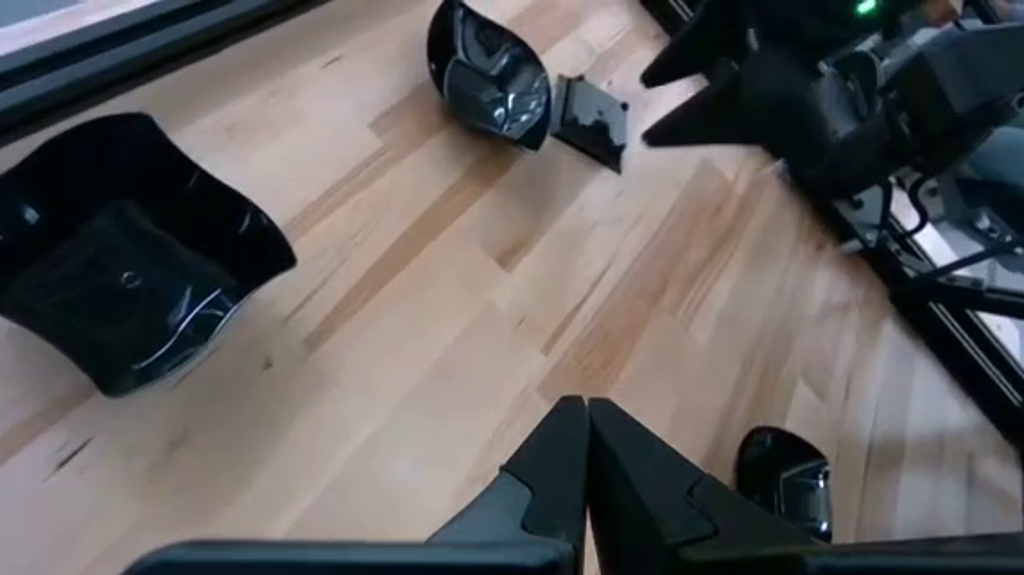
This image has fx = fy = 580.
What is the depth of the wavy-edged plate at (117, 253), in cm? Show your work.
Real size: about 8.4 cm
Opposite edges: (40, 336), (188, 158)
Apparent size = sqrt((188 - 40)^2 + (336 - 158)^2) = 231 px
Depth = focal length * real size / apparent size = 580 * 8.4 / 231 = 21.1 cm
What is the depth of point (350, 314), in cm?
27.9
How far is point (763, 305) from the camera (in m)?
0.461
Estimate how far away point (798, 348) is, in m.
0.467
